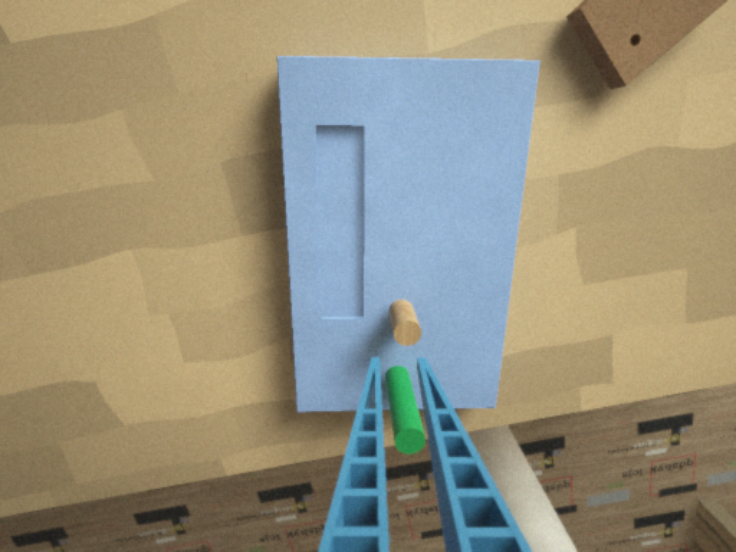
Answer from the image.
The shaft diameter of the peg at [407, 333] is 15 mm.
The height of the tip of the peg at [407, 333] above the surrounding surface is 31 mm.
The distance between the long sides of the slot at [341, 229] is 26 mm.
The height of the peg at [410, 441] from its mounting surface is 60 mm.
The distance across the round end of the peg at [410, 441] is 16 mm.
